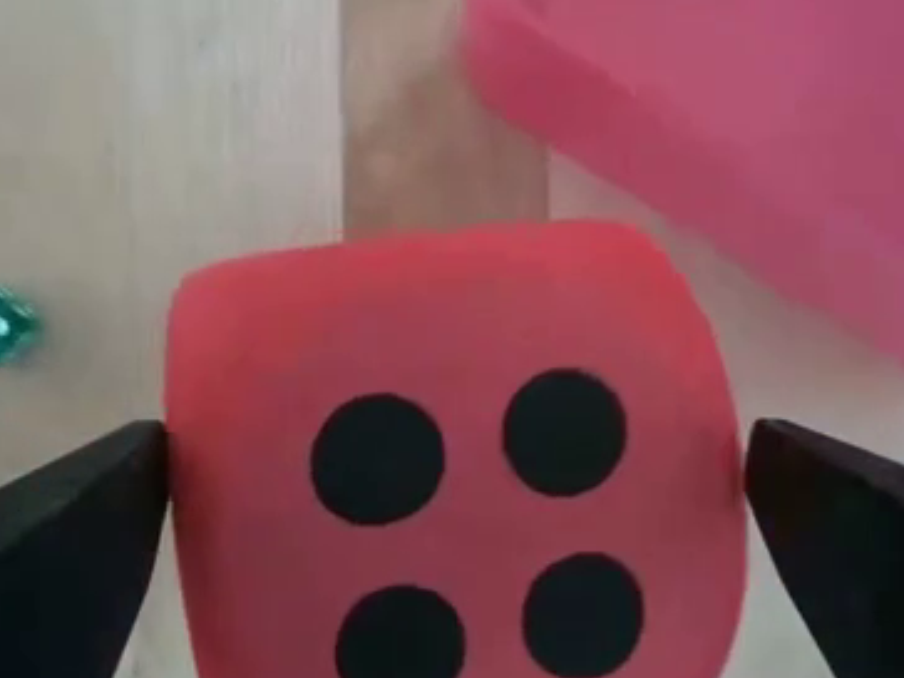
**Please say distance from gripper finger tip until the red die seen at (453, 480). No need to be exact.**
Measured at the fingertips, my distance to the red die seen at (453, 480) is 0.01 m.

